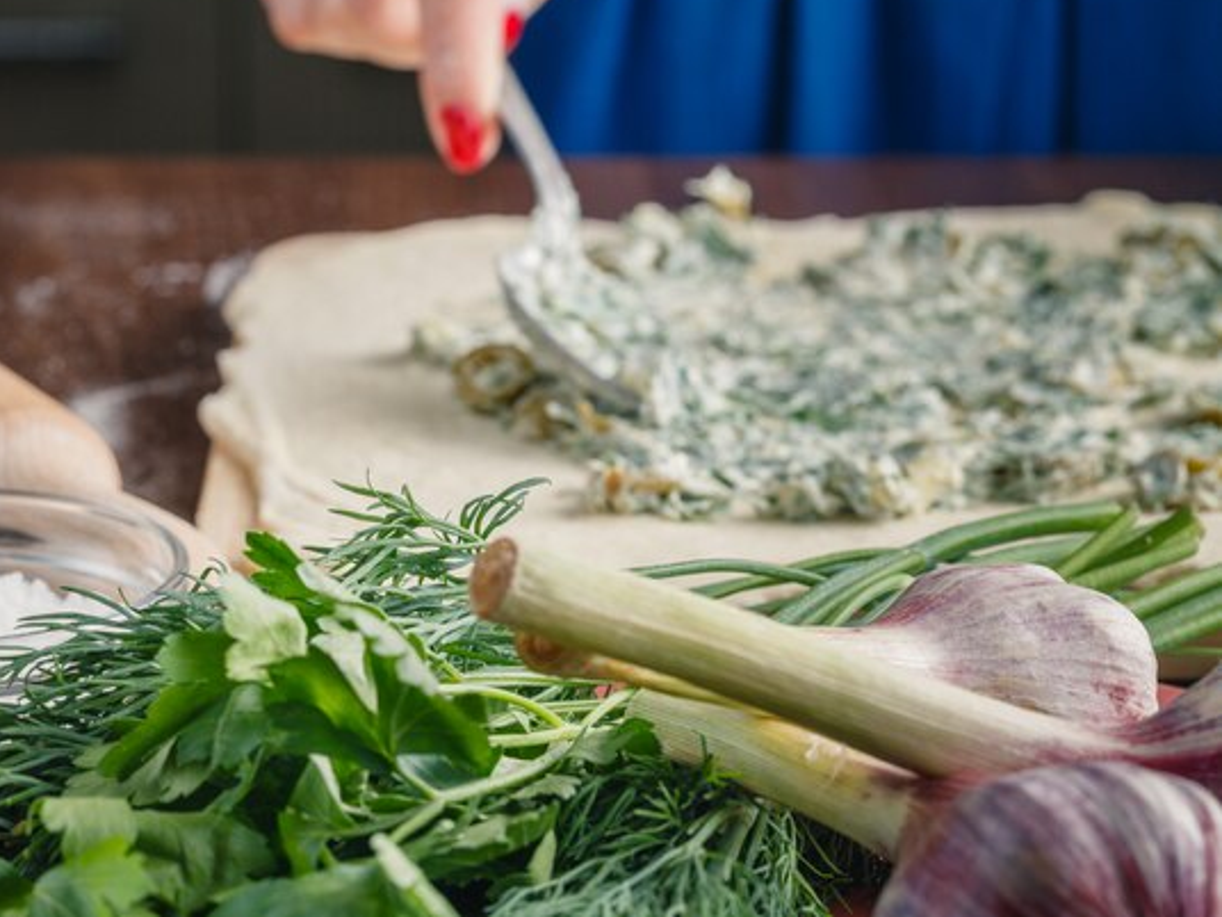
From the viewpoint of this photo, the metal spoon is 40.6 in away.
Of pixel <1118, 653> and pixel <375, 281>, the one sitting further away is pixel <375, 281>.
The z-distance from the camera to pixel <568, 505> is 35.2 in.
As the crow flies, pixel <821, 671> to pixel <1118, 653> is 2.7 in.
